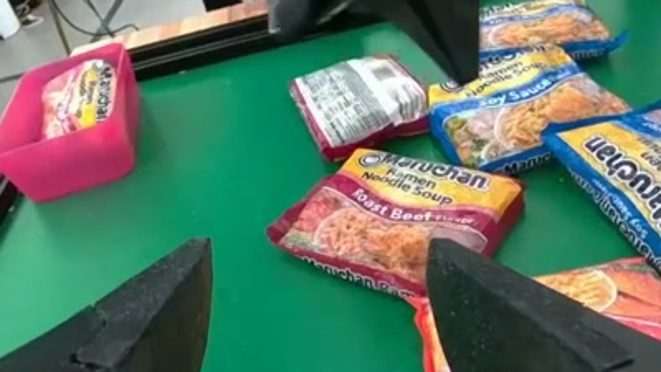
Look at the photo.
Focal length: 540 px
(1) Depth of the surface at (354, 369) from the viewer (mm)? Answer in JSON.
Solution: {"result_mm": 315}
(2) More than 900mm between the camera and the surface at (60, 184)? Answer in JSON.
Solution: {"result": false}
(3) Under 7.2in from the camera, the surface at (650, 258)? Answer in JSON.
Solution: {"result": false}
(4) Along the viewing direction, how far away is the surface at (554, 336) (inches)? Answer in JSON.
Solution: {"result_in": 2.8}
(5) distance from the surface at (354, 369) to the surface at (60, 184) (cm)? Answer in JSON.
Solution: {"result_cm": 34.4}
